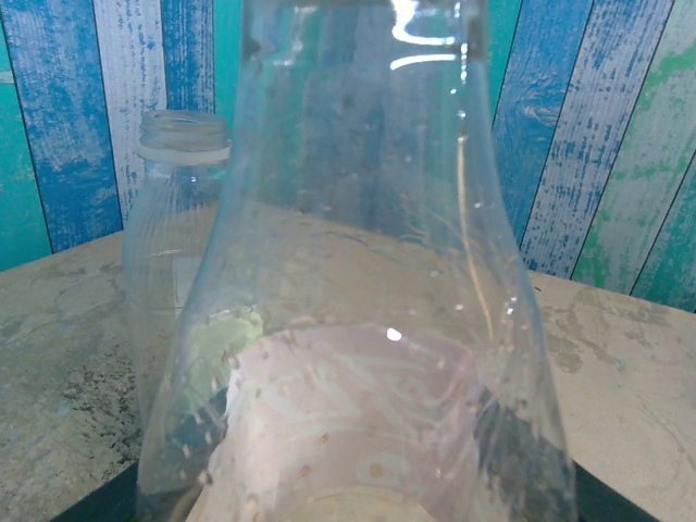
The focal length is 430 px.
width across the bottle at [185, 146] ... 0.033 metres
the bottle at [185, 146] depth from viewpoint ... 0.171 metres
